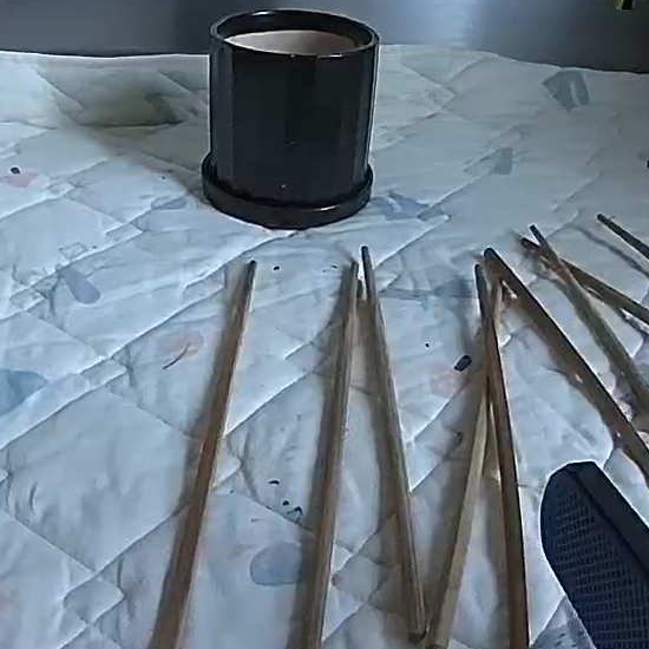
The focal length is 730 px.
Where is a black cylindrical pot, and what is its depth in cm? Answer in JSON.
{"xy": [290, 118], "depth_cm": 41.5}
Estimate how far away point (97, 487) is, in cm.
27.9
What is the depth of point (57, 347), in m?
0.349
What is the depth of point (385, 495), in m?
0.276
